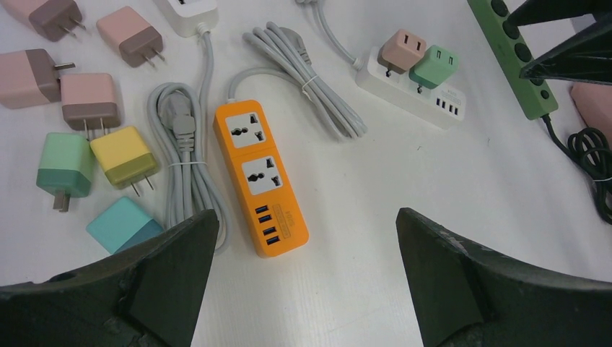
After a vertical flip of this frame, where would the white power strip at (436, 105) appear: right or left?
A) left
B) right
B) right
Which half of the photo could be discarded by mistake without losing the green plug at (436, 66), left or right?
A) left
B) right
A) left
